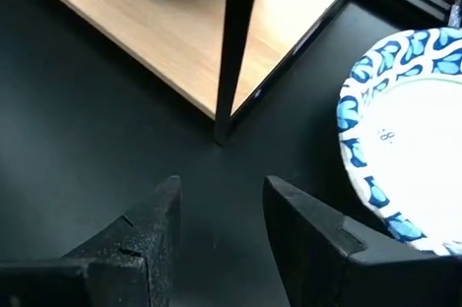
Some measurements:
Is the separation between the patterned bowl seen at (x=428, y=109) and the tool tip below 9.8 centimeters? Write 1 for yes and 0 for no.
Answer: 0
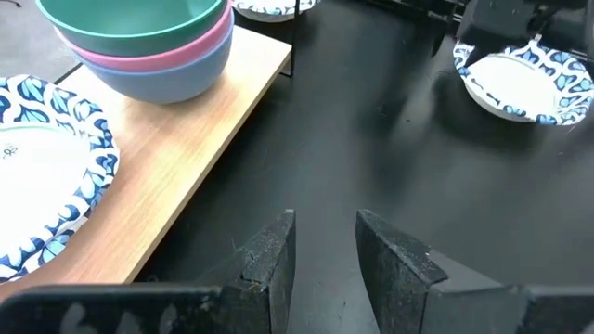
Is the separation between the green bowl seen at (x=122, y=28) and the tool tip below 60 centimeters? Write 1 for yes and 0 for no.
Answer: 1
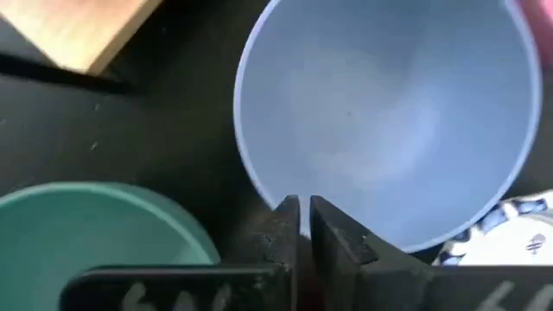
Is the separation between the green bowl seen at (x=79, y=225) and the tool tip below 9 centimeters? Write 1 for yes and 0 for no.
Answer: 0
